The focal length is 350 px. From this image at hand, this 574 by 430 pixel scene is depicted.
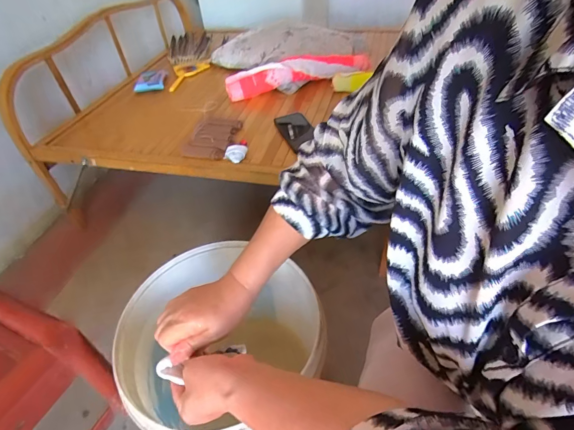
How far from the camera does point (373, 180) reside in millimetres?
330

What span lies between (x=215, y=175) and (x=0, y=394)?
520 mm

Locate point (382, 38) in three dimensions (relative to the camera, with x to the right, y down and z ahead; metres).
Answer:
(0.367, -0.682, 1.330)

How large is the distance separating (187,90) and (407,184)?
1.016 m

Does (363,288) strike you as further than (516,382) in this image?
Yes

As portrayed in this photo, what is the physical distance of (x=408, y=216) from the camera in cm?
26.5

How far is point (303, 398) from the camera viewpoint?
27.9 cm

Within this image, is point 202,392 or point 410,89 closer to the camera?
point 410,89

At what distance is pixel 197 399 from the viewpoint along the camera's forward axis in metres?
0.339

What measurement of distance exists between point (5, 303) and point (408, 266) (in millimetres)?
615

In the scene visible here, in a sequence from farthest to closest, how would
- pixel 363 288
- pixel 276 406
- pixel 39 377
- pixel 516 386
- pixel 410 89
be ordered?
pixel 363 288 → pixel 39 377 → pixel 276 406 → pixel 410 89 → pixel 516 386

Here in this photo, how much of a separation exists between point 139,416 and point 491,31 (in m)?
0.497

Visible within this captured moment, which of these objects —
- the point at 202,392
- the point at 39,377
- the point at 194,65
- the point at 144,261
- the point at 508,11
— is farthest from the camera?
the point at 194,65

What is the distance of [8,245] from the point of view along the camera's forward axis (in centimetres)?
101.1

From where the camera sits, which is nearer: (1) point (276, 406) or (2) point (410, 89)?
(2) point (410, 89)

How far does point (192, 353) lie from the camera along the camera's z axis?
0.396 metres

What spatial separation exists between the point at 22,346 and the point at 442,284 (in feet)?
1.950

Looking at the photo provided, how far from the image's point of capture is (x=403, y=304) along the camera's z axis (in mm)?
295

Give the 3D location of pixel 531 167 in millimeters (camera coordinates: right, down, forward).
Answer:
(120, -23, 169)

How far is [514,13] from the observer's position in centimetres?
16.9

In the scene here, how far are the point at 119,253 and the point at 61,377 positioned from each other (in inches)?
19.73

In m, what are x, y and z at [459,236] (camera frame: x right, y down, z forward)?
(0.111, 0.014, 0.222)

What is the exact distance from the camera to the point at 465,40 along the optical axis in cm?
19.3
